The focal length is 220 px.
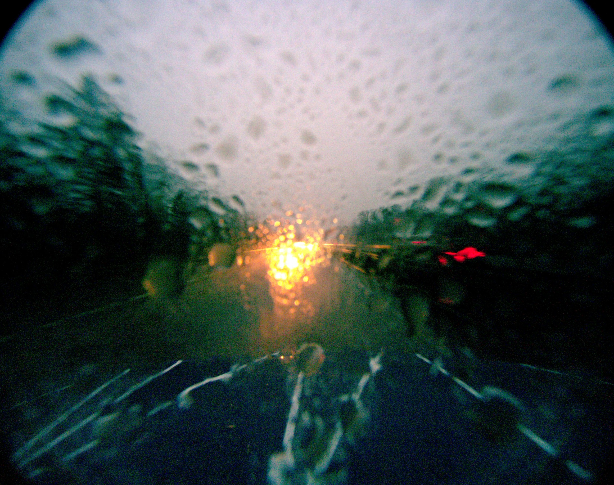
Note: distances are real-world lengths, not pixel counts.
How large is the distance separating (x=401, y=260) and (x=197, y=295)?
27.5 ft

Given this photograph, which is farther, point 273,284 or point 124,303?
point 273,284

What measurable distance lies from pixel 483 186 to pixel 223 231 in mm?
52614

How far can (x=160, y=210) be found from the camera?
131 feet

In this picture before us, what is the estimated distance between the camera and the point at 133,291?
8548 millimetres

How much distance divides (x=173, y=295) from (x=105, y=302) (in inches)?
77.3

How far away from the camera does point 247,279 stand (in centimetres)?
1027

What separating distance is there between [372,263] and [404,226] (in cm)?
6317

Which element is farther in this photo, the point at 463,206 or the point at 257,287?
the point at 463,206

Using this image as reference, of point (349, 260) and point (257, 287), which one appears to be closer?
point (257, 287)

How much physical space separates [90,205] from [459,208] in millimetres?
61690

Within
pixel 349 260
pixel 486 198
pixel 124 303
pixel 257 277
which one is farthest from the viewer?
pixel 486 198

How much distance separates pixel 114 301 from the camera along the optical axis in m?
7.11

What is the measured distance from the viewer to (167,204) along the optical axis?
35.8 meters

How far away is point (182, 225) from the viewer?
43923 mm

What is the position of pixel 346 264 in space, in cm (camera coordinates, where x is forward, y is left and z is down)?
(1628, -290, 146)

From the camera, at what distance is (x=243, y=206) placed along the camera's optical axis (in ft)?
253

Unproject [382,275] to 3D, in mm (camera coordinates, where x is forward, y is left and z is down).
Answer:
(9560, -3289, 1367)

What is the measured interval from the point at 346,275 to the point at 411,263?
3.69 meters

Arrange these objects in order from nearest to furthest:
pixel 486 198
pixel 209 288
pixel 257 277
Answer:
pixel 209 288
pixel 257 277
pixel 486 198

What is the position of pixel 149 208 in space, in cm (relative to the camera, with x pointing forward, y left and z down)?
(3747, 2752, -624)

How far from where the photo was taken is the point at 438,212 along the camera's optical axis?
61300 millimetres

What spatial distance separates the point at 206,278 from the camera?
37.5 ft
